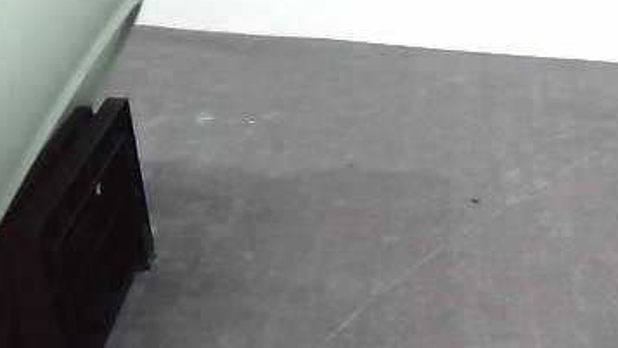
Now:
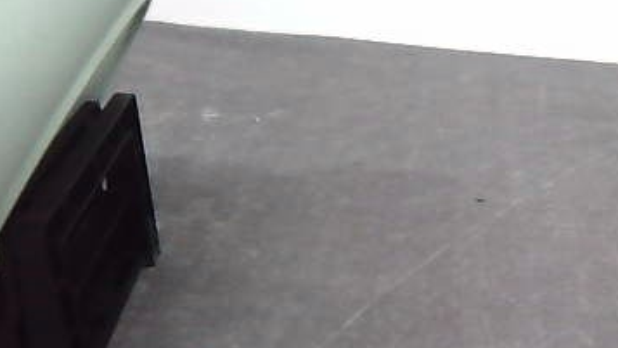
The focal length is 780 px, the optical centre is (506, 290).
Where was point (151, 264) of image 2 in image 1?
[146, 267]
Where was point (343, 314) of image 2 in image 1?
[339, 315]
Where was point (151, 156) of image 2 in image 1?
[145, 160]
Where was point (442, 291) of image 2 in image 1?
[438, 292]
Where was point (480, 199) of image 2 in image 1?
[476, 200]
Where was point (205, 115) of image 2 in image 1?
[199, 118]
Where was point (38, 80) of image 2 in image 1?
[29, 85]
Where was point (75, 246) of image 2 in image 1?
[69, 251]
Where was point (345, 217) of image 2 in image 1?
[340, 218]
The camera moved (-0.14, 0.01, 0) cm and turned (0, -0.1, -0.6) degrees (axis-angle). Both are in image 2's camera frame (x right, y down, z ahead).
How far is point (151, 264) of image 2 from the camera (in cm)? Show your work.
In image 1: (146, 267)
Lens distortion: small
Corrected for the turn = (146, 267) rotated by (0, 0.1, 0.6) degrees = (148, 263)
Disparity in x = 148 - 151 = -3 px, too small to triangulate
Depth by eye: about 36.2 cm
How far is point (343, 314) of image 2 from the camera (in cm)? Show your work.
In image 1: (339, 315)
Lens distortion: small
Corrected for the turn = (339, 315) rotated by (0, 0.1, 0.6) degrees = (340, 313)
Disparity in x = 340 - 343 = -3 px, too small to triangulate
Depth by eye: about 34.8 cm
